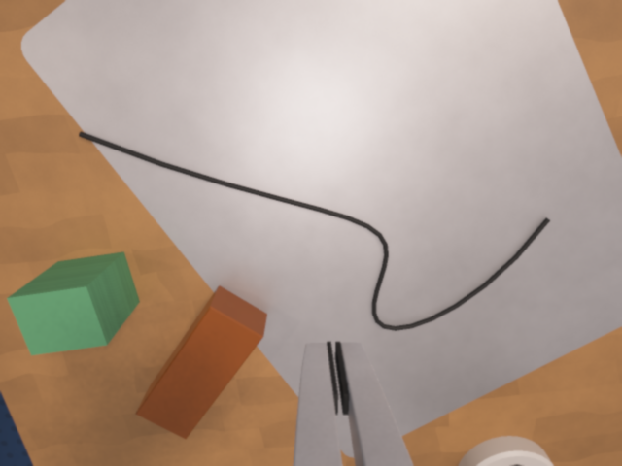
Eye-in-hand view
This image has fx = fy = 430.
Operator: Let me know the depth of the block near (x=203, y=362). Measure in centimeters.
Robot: ~33.2 centimeters
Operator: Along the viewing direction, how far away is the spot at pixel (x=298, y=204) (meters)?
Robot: ~0.325 meters
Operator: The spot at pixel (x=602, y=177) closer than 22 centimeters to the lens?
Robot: no
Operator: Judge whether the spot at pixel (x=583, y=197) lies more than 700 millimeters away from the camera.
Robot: no
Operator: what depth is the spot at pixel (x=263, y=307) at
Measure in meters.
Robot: ~0.358 meters
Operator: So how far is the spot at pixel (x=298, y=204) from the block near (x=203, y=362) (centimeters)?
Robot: ~14.1 centimeters
